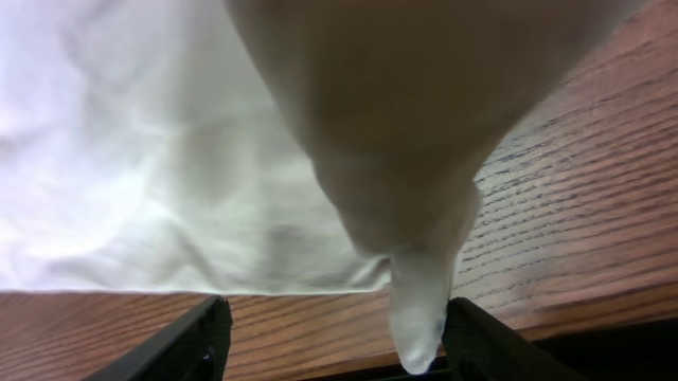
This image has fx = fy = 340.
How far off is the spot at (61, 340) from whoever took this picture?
around 0.203 metres

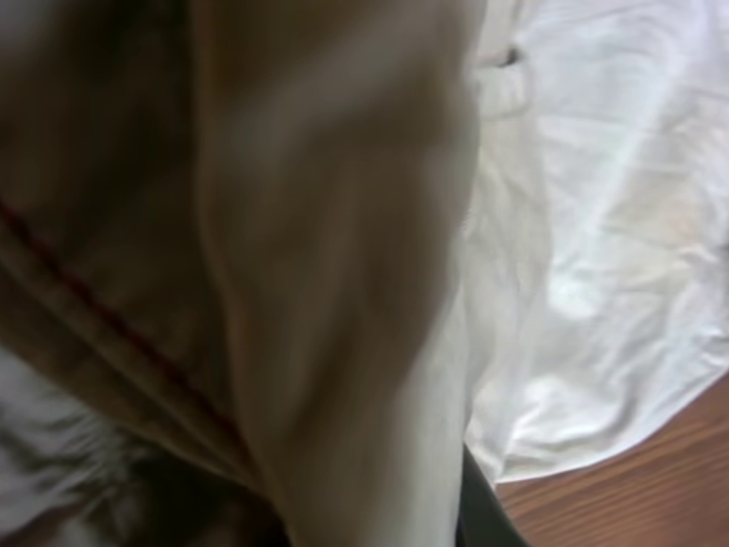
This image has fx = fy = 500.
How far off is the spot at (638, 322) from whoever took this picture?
around 0.330 metres

